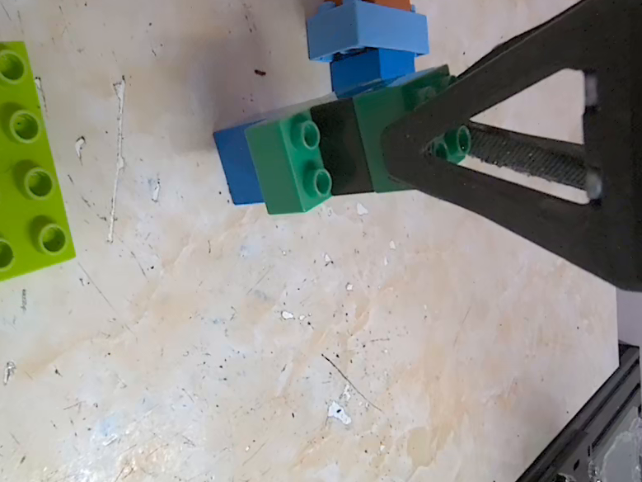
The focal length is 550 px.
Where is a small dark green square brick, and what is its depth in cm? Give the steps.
Location: (285, 142)
Edges: (257, 174), (320, 156)
Size in the image = sqrt((320 - 257)^2 + (174 - 156)^2) = 66 px
Real size: about 2.3 cm
Distance = focal length * real size / size in the image = 550 * 2.3 / 66 = 19.2 cm
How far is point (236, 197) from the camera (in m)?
0.241
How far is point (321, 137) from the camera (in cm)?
19.7
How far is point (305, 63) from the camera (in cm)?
27.7
